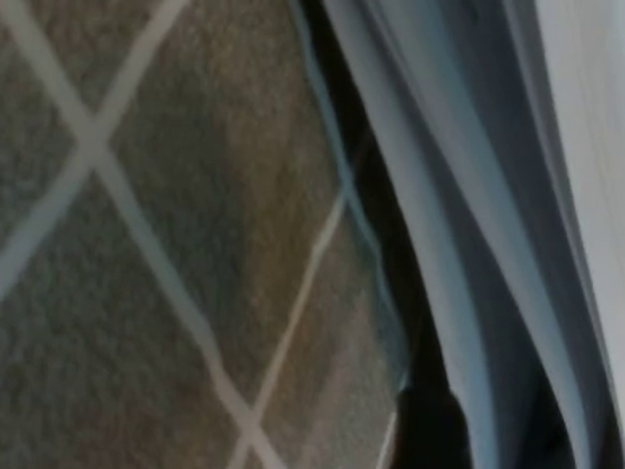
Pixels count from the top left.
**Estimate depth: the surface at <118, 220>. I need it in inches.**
About 3.6 in

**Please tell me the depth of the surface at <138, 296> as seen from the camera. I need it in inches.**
About 3.7 in

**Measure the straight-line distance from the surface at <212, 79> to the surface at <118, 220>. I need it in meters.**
About 0.022 m

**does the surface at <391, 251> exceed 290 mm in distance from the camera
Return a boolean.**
False

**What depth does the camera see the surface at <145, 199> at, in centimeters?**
About 9.4 cm

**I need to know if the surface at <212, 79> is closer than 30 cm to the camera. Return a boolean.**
True

